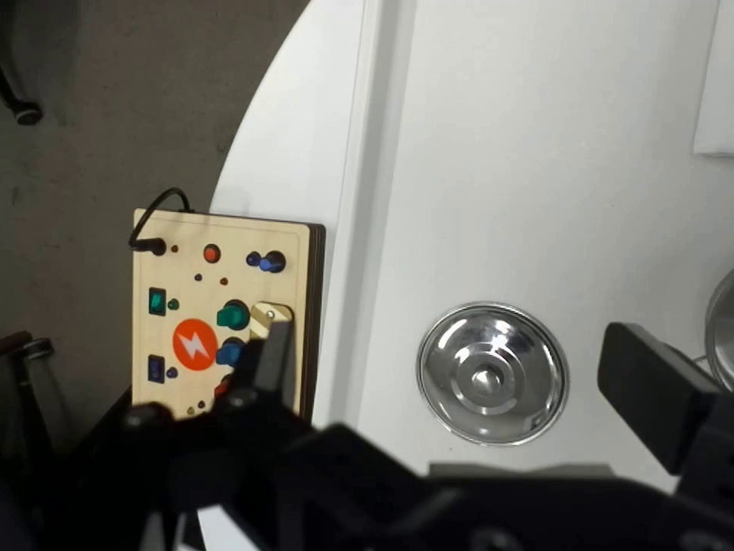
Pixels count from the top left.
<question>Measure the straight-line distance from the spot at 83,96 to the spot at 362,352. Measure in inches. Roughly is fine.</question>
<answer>The Euclidean distance from the spot at 83,96 to the spot at 362,352 measures 52 inches.</answer>
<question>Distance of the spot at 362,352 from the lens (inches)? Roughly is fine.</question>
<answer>The spot at 362,352 is at a depth of 16 inches.</answer>
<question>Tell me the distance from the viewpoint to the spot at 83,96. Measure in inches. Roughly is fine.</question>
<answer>The range from the camera to the spot at 83,96 is 55 inches.</answer>
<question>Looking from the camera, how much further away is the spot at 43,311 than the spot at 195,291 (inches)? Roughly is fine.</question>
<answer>The distance from the camera to the spot at 43,311 minus the distance to the spot at 195,291 comes out to 44 inches.</answer>
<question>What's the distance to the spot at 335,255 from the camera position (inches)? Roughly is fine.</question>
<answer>The spot at 335,255 has a depth from the camera of 15 inches.</answer>
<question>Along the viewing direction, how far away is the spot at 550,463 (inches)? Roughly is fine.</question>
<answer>In camera coordinates, the spot at 550,463 has a depth of 14 inches.</answer>
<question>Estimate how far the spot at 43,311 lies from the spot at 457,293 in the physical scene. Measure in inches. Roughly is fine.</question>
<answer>The real-world distance between the spot at 457,293 and the spot at 43,311 is approximately 60 inches.</answer>
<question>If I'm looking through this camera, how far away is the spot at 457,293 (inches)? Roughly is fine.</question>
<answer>Seen from the camera, the spot at 457,293 lies at a depth of 15 inches.</answer>
